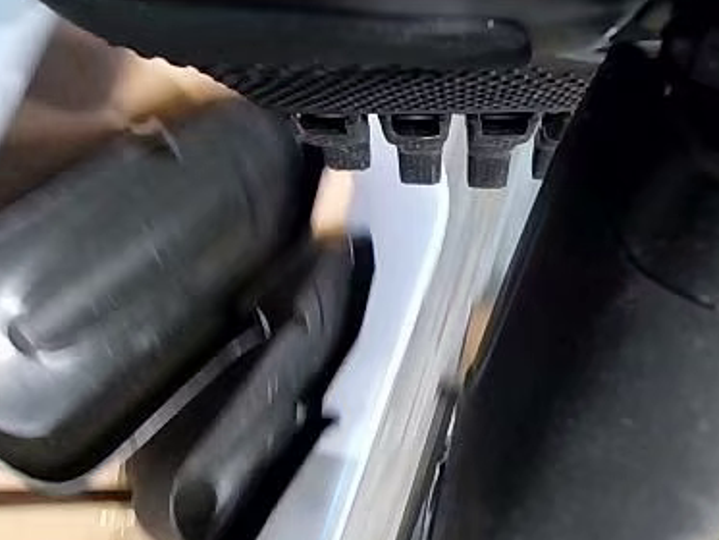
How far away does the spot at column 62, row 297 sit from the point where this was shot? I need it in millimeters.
about 337 millimeters
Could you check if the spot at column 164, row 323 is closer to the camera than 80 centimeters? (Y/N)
Y
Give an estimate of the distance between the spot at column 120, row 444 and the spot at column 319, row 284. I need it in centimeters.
about 16.5 centimeters
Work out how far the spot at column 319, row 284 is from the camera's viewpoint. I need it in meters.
about 0.469 meters
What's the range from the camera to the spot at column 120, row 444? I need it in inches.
about 14.9 inches
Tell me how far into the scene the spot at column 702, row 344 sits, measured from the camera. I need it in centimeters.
about 6.1 centimeters
